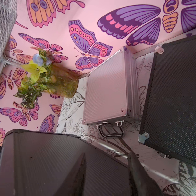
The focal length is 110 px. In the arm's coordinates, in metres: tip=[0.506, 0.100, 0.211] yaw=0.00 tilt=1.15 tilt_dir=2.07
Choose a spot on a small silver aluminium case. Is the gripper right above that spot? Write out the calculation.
Small silver aluminium case: pixel (105, 90)
Where the gripper would land: (169, 158)
Error right in the picture: about -0.149 m
Error up in the picture: about 0.178 m
Picture right, in the arm's axes = (cos(yaw), sin(yaw)) = (cos(0.00), sin(0.00)) = (1.000, 0.000)
Picture up, in the arm's axes = (-sin(yaw), cos(yaw)) = (0.000, 1.000)
Move = error right * picture right + error up * picture up = -0.149 * (1.000, 0.000) + 0.178 * (0.000, 1.000) = (-0.149, 0.178) m
New position = tip + move = (0.506, 0.100) + (-0.149, 0.178) = (0.357, 0.278) m
Distance to move = sqrt((-0.149)^2 + 0.178^2) = 0.232 m
Lined up (within 0.02 m)? 0.232 >= 0.02, so no
